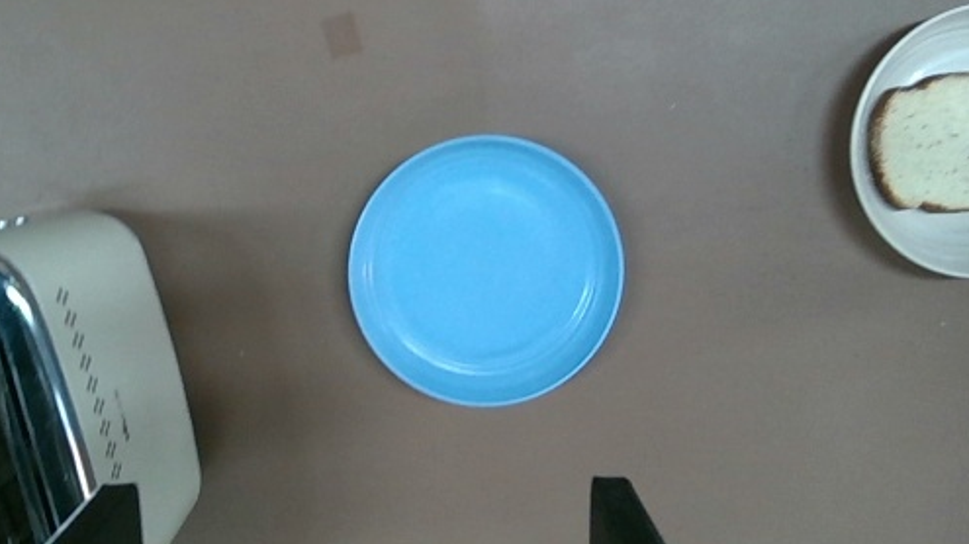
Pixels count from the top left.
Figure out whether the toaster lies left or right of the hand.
left
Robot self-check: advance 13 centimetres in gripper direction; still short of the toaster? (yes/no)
yes
